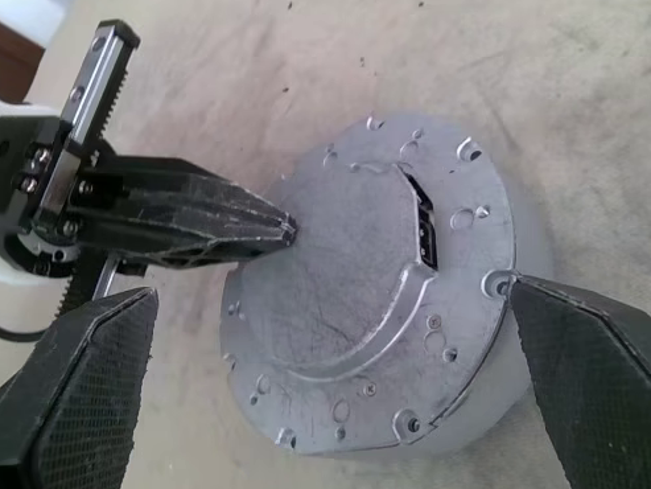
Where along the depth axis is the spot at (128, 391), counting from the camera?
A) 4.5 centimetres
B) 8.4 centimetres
B) 8.4 centimetres
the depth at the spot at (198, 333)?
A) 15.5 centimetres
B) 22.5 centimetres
B) 22.5 centimetres
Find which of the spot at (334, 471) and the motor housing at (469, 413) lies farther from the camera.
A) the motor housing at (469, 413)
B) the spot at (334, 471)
B) the spot at (334, 471)
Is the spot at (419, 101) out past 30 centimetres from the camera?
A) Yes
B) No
B) No
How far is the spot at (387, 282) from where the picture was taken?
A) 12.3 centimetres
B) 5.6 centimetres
A) 12.3 centimetres
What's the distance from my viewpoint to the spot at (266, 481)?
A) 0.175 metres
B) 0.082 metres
A) 0.175 metres
